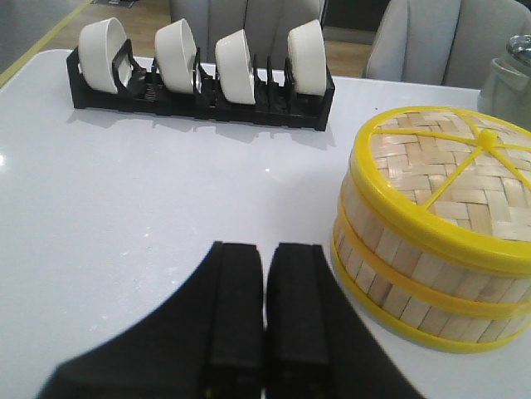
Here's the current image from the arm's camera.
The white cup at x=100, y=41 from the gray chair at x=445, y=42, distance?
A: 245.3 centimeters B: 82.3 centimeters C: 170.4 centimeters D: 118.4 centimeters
B

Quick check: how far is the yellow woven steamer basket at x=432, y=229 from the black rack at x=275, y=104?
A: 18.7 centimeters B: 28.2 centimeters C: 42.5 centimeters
C

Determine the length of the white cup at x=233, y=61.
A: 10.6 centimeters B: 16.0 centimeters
A

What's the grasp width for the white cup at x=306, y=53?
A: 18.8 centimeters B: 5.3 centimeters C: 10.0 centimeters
B

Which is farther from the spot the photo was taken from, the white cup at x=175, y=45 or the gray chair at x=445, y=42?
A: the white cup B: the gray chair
B

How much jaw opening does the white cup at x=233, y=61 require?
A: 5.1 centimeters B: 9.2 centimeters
A

